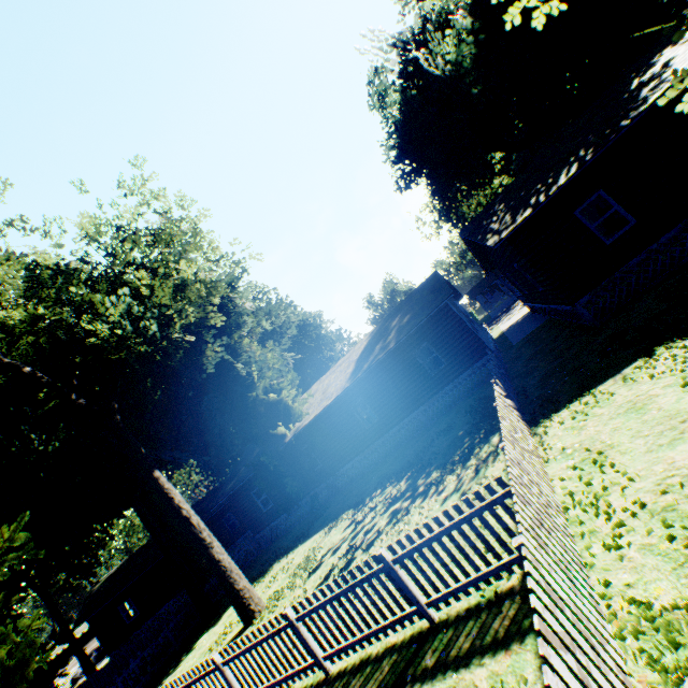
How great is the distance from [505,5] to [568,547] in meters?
28.6

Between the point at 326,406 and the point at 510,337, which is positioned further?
the point at 510,337

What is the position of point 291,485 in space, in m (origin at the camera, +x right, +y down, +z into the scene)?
(-3.07, 8.32, 20.23)

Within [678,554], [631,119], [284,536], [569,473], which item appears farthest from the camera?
[284,536]

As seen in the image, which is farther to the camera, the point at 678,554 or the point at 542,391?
the point at 542,391

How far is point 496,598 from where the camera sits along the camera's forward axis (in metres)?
4.93

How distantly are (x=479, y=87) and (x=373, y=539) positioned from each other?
24.8m

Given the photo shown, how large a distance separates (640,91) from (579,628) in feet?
51.7

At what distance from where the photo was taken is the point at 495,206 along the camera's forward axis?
15.9 m

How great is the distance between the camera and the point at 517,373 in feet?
48.1

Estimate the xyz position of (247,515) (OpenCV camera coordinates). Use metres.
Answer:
(-6.75, 12.02, 24.12)

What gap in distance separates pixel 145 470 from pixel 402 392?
1254cm

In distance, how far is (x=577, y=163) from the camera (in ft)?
36.3

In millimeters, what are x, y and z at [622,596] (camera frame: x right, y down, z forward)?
(2984, 2697, 3680)

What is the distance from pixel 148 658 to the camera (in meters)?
16.1

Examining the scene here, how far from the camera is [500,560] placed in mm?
5016

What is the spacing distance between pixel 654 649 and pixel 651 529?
1.40m

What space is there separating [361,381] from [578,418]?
512 inches

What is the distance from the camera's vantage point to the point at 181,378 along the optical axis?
763 inches

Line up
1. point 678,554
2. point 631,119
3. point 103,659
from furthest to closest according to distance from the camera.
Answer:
point 103,659 → point 631,119 → point 678,554

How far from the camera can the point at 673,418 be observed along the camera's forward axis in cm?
542

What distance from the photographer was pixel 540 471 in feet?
20.2

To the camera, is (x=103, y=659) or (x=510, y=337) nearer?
(x=510, y=337)
